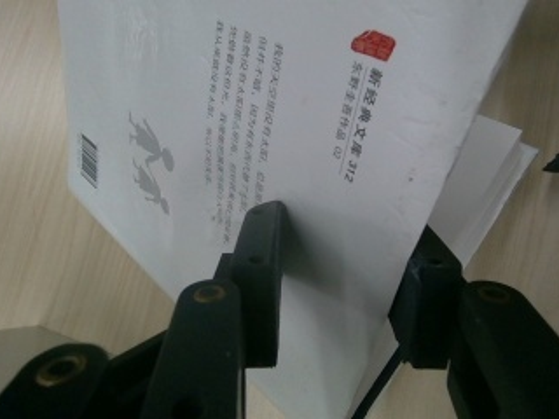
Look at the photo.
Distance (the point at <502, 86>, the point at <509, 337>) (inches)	7
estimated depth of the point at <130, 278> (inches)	10
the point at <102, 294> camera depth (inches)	10
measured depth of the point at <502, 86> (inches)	8
